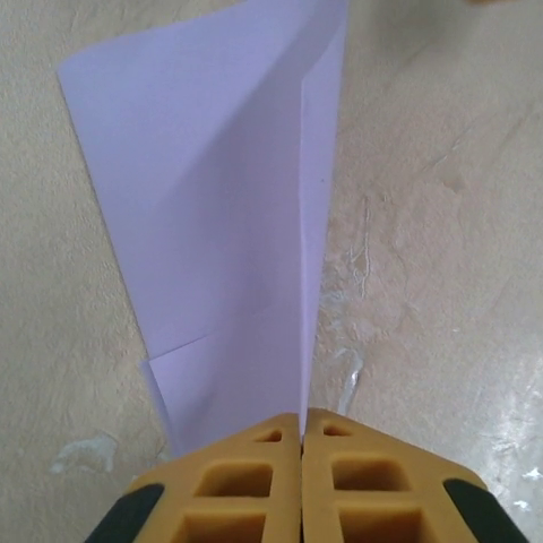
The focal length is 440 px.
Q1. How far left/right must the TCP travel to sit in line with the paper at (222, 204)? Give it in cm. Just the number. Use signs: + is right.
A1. -2.3

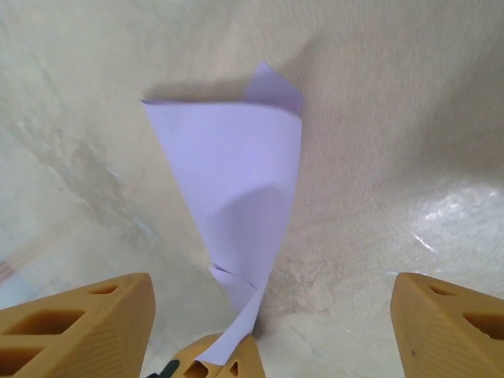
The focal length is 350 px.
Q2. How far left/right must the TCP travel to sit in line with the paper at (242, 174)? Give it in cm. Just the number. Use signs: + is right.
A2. -1.4

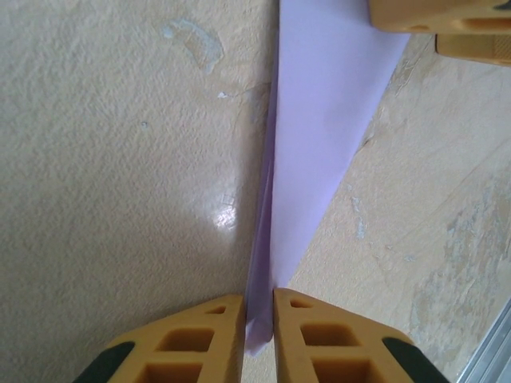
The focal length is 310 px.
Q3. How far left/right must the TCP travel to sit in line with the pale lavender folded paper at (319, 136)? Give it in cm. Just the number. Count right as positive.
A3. 2.0

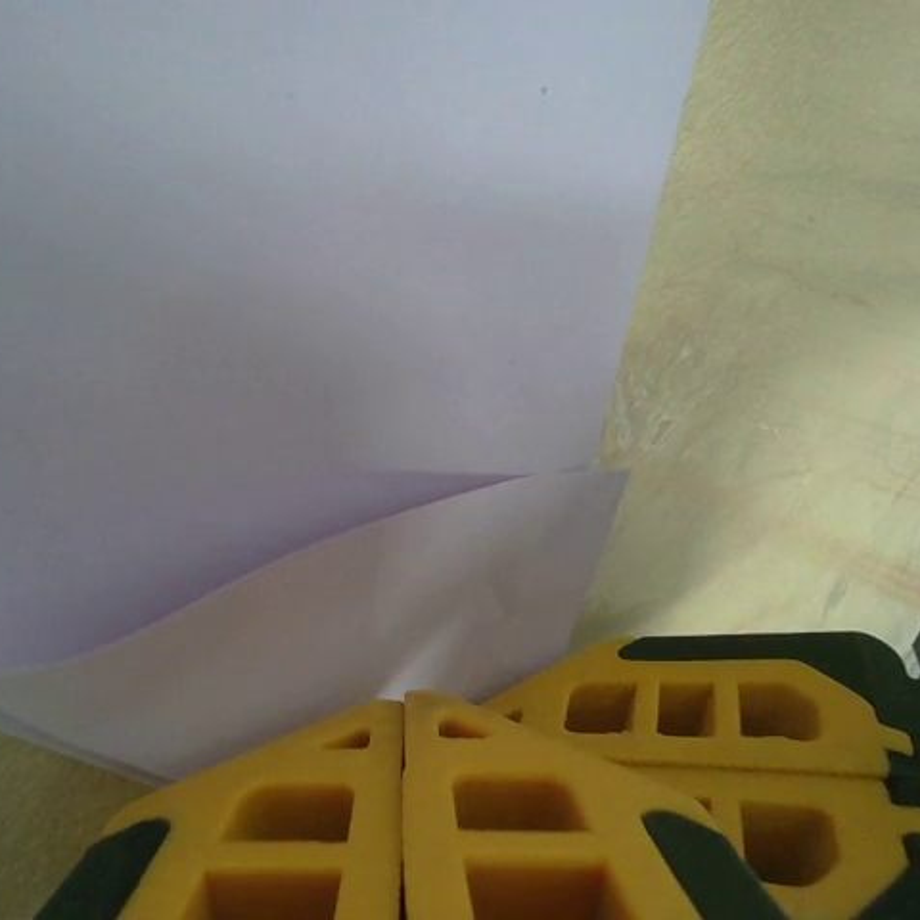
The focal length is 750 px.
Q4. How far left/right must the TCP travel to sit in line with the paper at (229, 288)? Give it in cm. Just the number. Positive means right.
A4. -1.6

